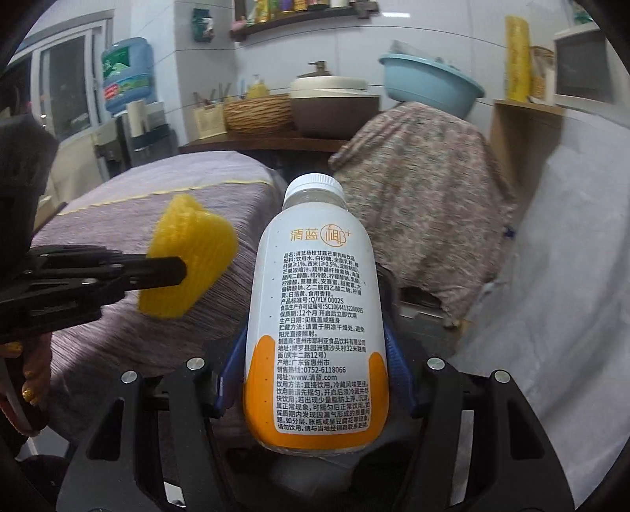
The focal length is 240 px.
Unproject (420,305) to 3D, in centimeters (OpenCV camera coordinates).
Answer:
(41.8, 20.3, 88.6)

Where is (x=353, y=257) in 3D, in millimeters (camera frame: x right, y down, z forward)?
(15, 1, 97)

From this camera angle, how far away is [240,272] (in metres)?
0.27

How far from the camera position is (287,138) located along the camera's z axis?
0.68 metres

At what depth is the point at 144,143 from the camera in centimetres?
79.2

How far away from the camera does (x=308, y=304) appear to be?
3.20 inches

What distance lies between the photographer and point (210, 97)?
0.94 metres

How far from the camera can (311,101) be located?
56.4 cm

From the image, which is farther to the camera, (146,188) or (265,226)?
(146,188)

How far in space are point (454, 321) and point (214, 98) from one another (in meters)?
1.41

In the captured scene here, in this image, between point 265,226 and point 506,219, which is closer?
point 265,226

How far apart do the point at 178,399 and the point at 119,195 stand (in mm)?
615

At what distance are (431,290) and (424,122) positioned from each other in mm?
546

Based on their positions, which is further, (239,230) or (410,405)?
(239,230)

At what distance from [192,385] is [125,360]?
178 mm

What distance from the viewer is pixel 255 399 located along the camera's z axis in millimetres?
68

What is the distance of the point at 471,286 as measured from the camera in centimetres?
66.2
